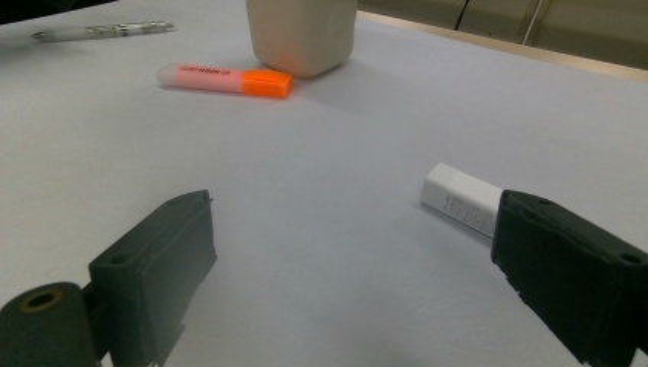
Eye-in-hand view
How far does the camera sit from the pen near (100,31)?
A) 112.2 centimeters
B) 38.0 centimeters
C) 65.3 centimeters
B
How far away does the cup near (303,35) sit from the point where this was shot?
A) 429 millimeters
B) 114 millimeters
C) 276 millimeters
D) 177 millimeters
C
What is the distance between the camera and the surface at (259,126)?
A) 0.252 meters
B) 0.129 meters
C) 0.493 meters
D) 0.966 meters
A
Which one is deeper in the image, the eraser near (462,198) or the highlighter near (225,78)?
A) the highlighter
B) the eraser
A
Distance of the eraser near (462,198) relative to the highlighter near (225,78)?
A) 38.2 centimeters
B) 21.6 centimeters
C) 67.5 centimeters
B
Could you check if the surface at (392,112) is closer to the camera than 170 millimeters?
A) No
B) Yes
A
